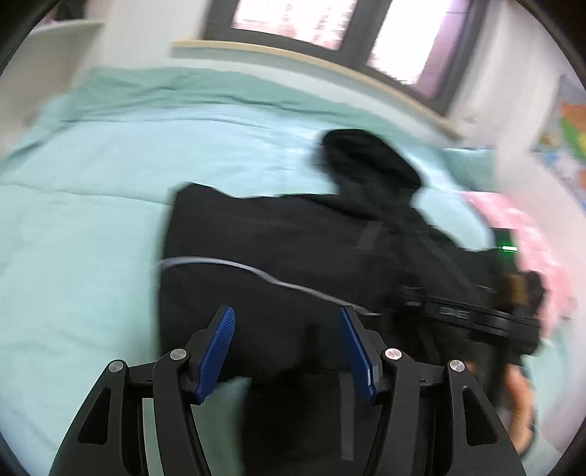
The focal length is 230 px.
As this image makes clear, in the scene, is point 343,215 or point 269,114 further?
point 269,114

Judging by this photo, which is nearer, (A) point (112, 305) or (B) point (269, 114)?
(A) point (112, 305)

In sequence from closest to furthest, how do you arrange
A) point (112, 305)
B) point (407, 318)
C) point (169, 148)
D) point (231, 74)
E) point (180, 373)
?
point (180, 373) < point (112, 305) < point (407, 318) < point (169, 148) < point (231, 74)

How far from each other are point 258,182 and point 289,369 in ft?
0.96

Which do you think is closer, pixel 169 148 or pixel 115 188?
pixel 115 188

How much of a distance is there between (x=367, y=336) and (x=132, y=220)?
0.29m

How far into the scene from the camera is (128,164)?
11.84 inches

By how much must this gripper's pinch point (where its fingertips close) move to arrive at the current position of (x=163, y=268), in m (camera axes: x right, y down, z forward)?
(-0.111, -0.018, 0.048)

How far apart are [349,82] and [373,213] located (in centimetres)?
60.9

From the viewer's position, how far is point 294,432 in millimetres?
140

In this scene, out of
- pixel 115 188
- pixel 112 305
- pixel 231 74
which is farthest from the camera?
pixel 231 74

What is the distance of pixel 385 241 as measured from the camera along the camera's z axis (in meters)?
0.34

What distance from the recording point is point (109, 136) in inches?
13.14

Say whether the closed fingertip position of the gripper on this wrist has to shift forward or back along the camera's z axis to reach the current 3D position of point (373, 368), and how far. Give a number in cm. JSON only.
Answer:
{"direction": "back", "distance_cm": 6.3}

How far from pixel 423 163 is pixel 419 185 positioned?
401 millimetres

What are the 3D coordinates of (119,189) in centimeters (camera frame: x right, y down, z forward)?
(-25.8, -9.1, 26.4)

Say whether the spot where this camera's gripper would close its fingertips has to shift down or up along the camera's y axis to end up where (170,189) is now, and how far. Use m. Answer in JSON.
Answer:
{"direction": "up", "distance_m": 0.124}

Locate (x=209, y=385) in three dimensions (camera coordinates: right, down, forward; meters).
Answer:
(-0.029, 0.050, 0.069)

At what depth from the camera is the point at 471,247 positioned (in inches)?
18.87

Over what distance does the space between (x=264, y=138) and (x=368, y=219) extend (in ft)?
0.98

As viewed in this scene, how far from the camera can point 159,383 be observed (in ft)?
0.18

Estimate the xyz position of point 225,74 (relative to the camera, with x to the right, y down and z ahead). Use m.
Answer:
(-0.202, -0.563, 0.548)

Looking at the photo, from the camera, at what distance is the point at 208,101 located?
0.53 meters

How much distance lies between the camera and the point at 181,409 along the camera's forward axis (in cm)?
4.7

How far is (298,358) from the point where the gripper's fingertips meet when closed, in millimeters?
74

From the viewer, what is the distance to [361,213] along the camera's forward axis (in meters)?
0.36

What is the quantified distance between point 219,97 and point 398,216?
1.958 feet
